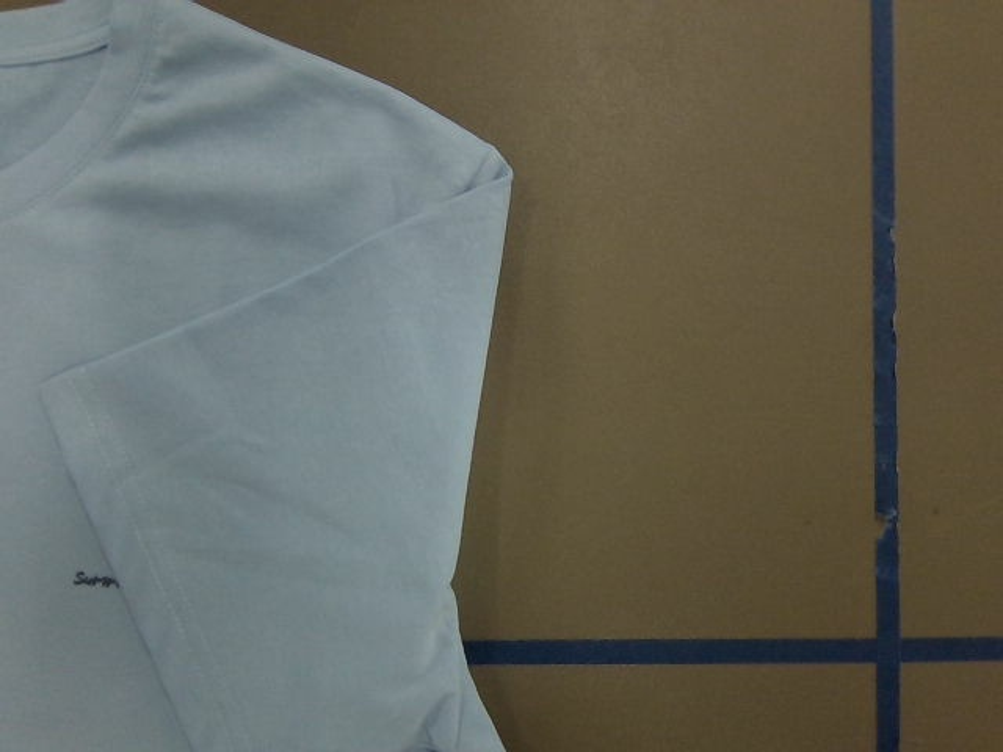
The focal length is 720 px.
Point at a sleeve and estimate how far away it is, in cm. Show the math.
Position in the image: (267, 455)
Endpoints: (60, 449), (470, 449)
Size in the image = 470 - 60 = 410 px
True size ≈ 15.7 cm
Depth = focal length · true size / size in the image = 720 · 15.7 / 410 = 27.6 cm
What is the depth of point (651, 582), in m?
0.291
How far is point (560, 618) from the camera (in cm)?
28.8
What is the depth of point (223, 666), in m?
0.274
